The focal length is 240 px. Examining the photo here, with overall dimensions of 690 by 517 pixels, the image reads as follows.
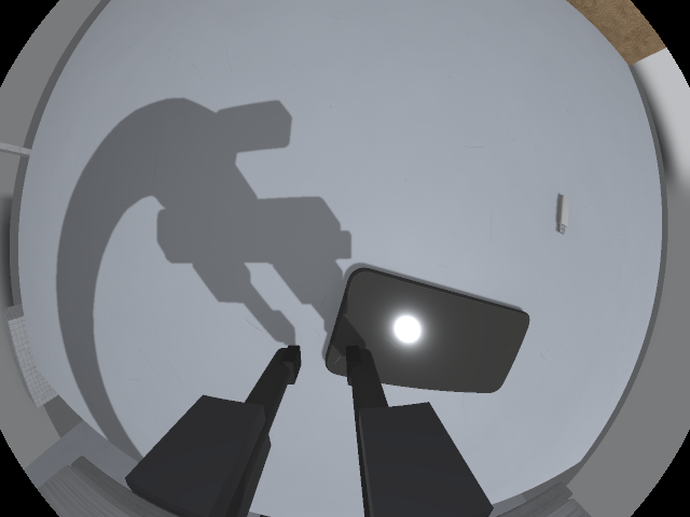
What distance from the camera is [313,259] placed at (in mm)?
140

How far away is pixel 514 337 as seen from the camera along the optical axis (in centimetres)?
14.1

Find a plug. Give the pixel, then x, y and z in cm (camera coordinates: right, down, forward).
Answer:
(563, 213), at (18.0, -3.7, 13.7)

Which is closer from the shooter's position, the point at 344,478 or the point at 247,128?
the point at 247,128

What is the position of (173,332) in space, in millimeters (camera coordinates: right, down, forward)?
(-128, 55, 141)

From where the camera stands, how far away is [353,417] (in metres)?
0.151

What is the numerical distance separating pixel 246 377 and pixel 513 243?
214 mm

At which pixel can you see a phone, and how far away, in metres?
(426, 334), 0.138 metres

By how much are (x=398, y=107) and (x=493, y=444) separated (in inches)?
12.50

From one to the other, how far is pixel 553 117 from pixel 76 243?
0.483 metres

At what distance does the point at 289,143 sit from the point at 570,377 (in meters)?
0.356

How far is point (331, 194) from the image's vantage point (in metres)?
0.137

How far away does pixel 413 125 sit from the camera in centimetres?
13.5

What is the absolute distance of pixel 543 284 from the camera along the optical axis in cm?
14.8

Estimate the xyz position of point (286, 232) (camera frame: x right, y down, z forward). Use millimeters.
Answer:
(-35, -16, 138)

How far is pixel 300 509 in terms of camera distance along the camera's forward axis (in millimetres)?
163

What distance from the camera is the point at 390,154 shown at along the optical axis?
0.136 metres
